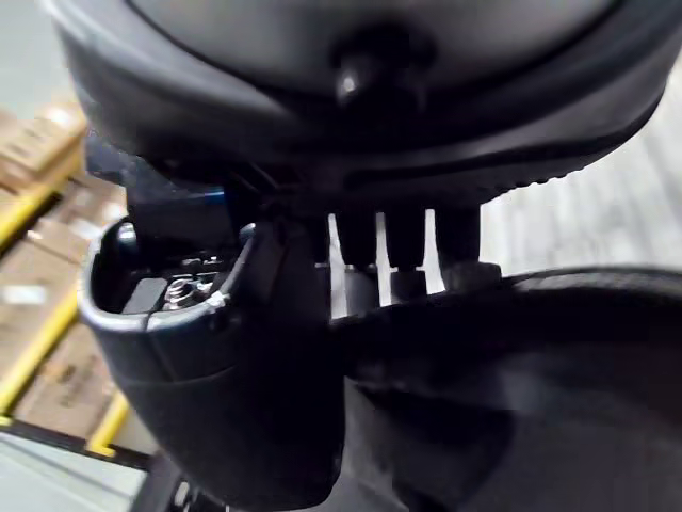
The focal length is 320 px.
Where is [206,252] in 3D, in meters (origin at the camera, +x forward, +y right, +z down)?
(0.061, -0.026, -0.002)

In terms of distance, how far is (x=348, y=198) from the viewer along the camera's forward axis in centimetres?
7.0

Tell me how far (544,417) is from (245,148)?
93mm

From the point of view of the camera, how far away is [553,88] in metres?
0.048

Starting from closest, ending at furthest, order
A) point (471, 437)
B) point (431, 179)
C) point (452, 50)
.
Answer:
point (452, 50) < point (431, 179) < point (471, 437)

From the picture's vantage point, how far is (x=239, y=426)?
0.197 ft

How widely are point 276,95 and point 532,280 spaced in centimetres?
7.9

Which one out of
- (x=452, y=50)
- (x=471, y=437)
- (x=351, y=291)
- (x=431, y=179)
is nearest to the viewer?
(x=452, y=50)

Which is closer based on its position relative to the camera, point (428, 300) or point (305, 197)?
point (305, 197)

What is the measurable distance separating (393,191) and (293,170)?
2.2cm

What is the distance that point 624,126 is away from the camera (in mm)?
68

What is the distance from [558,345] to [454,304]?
0.087 feet

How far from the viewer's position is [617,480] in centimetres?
6.3

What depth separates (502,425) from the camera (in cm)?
9.2

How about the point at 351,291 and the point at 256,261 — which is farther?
the point at 351,291

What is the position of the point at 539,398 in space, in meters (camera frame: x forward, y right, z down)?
(0.080, 0.047, 0.034)

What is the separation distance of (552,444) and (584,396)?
25mm

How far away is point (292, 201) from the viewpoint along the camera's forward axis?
6.8cm

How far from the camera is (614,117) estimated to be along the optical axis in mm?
62

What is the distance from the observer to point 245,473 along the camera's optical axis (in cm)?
6.5

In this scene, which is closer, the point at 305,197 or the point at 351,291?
the point at 305,197

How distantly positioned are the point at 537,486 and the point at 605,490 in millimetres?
27

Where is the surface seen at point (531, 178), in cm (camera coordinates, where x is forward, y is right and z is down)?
(7.4, 4.2, -1.9)
